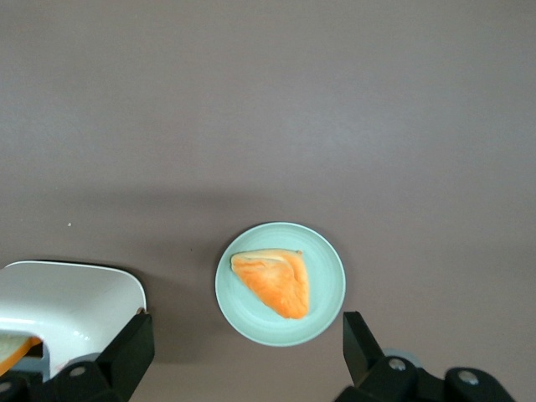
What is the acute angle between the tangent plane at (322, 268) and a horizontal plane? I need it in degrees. Roughly 10 deg
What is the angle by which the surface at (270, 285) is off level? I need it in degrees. Roughly 6 deg
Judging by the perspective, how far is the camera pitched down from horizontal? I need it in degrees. Roughly 83 deg
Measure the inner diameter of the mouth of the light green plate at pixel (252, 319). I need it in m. Roughly 0.184 metres
